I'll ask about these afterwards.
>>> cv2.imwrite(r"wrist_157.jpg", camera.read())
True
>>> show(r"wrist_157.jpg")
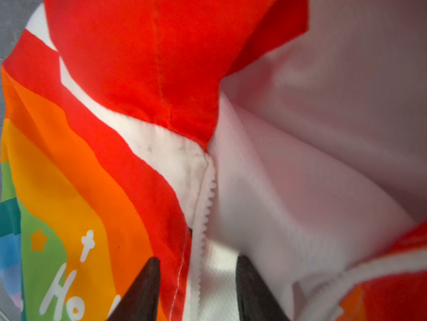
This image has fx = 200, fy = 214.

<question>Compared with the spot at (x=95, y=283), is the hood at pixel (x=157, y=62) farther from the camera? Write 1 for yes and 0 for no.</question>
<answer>0</answer>
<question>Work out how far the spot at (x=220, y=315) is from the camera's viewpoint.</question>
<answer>About 98 millimeters.</answer>
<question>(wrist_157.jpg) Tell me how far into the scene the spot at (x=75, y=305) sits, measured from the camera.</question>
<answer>About 131 millimeters.</answer>
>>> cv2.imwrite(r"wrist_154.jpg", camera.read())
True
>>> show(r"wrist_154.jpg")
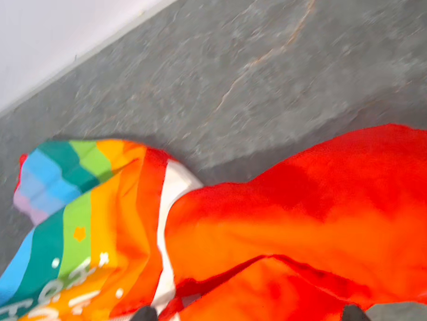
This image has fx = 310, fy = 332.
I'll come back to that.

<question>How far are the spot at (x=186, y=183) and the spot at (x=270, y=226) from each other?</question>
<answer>About 134 millimeters.</answer>
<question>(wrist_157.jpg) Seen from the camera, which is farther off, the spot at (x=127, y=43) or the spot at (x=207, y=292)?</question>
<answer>The spot at (x=207, y=292).</answer>
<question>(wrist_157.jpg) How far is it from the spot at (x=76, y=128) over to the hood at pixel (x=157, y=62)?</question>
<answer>About 81 millimeters.</answer>
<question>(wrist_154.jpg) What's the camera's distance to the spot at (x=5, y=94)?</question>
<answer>About 647 millimeters.</answer>
